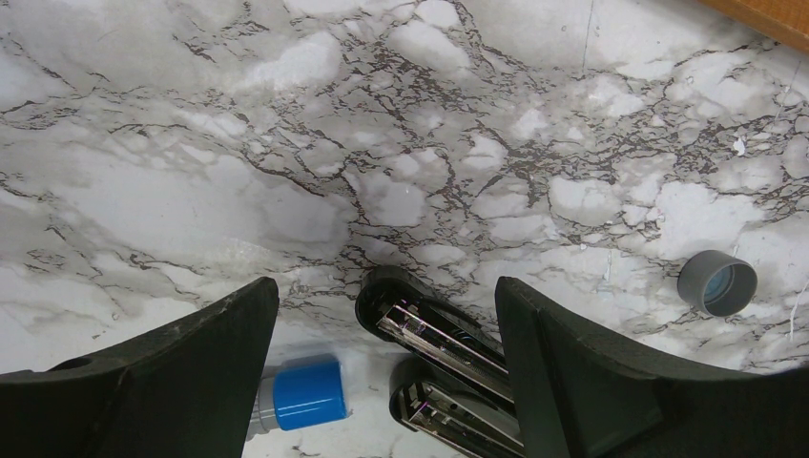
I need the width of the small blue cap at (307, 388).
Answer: 3.1 centimeters
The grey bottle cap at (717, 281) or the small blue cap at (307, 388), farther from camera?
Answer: The grey bottle cap
